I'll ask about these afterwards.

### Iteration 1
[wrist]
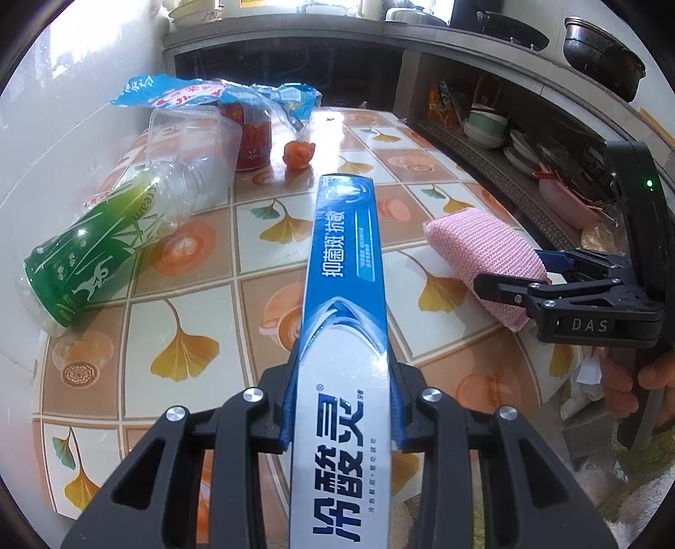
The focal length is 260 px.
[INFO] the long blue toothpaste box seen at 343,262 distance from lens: 11.4 cm.
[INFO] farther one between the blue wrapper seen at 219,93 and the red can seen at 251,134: The red can.

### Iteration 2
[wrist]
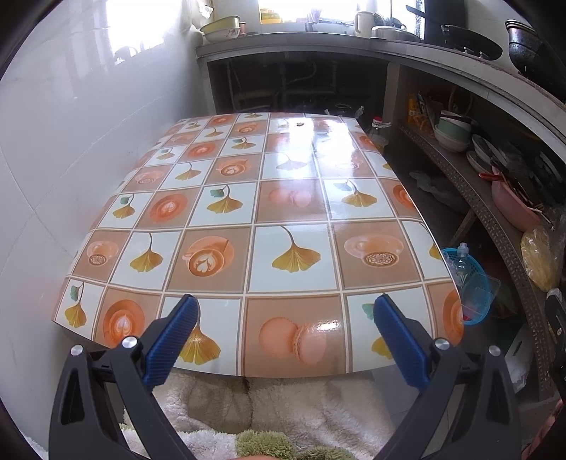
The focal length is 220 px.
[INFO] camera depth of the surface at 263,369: 15.9 cm.

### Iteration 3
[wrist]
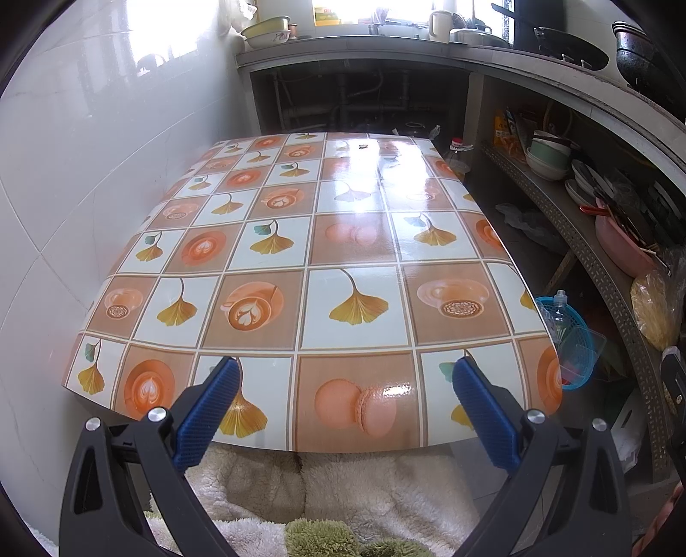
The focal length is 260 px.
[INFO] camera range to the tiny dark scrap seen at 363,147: 47.7 cm.
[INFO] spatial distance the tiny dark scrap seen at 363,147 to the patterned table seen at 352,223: 26.6 cm.
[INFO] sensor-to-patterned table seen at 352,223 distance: 31.3 cm.
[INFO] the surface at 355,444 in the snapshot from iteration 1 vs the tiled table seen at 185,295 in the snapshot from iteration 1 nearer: The surface at 355,444 in the snapshot from iteration 1.
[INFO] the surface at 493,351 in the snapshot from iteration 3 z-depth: 19.1 cm.
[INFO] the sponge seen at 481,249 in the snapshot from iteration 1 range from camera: 16.2 cm.
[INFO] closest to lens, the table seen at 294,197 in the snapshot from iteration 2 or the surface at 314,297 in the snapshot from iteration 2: The surface at 314,297 in the snapshot from iteration 2.
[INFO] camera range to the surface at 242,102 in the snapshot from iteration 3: 87.2 cm.
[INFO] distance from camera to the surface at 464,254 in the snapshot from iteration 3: 26.7 cm.
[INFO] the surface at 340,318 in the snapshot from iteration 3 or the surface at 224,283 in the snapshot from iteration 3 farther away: The surface at 224,283 in the snapshot from iteration 3.
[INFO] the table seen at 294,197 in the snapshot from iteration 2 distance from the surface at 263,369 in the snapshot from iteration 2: 21.9 cm.
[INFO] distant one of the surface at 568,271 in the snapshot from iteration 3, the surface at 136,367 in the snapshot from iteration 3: The surface at 568,271 in the snapshot from iteration 3.
